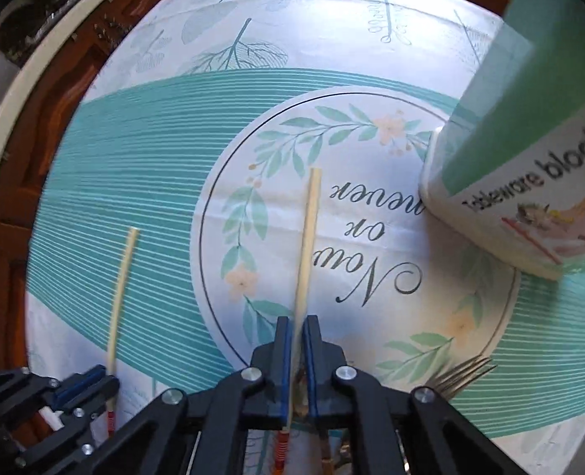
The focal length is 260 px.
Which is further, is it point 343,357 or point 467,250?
point 467,250

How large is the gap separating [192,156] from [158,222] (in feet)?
0.154

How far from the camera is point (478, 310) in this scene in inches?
4.30

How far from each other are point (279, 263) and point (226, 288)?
0.031m

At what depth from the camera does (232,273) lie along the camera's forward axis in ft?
0.431

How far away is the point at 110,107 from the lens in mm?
178

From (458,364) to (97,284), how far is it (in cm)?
24.1

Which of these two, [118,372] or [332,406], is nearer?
[332,406]

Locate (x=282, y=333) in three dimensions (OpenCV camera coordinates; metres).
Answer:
(-0.004, 0.040, 0.103)

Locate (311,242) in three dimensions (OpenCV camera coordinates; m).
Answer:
(0.009, 0.002, 0.128)

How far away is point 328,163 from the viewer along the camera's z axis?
0.134m

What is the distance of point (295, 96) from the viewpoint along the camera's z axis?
14.5 cm

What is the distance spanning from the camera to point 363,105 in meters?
0.138

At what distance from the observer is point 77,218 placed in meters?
0.160

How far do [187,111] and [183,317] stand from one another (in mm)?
139

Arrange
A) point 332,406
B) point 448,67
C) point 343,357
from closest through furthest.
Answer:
1. point 332,406
2. point 343,357
3. point 448,67

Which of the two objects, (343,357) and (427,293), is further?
(427,293)

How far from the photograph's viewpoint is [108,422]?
12.3 centimetres

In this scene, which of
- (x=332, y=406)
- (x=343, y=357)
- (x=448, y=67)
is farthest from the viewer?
(x=448, y=67)

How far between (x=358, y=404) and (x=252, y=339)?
0.076 meters

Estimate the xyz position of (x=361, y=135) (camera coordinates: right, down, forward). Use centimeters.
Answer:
(3.9, -5.9, 13.5)

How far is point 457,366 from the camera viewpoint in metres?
0.105

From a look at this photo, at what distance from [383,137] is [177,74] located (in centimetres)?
17.2
